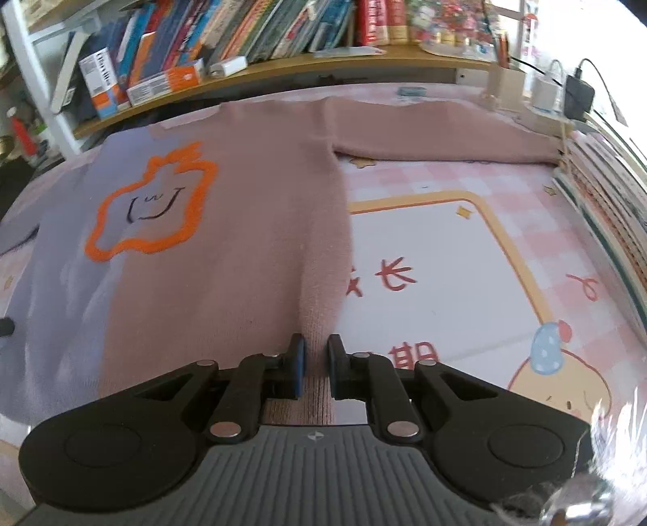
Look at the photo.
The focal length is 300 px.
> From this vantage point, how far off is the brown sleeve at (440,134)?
It's 289 mm away.
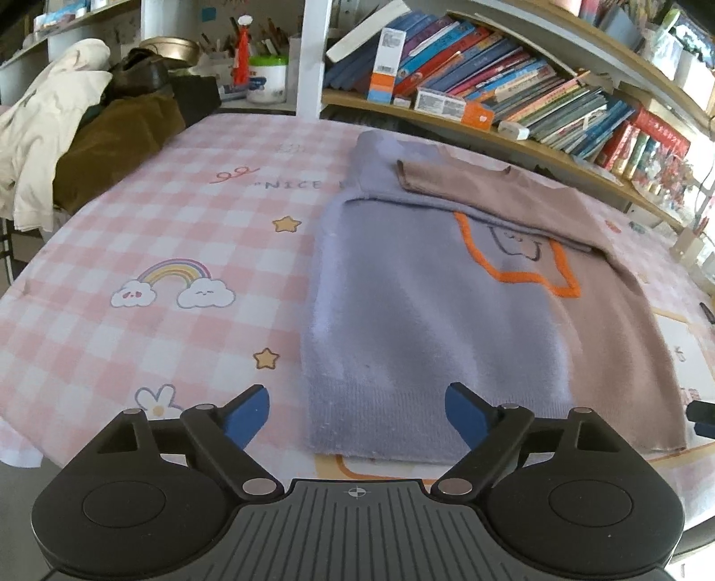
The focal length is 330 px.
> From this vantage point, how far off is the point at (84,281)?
It's 212 mm away.
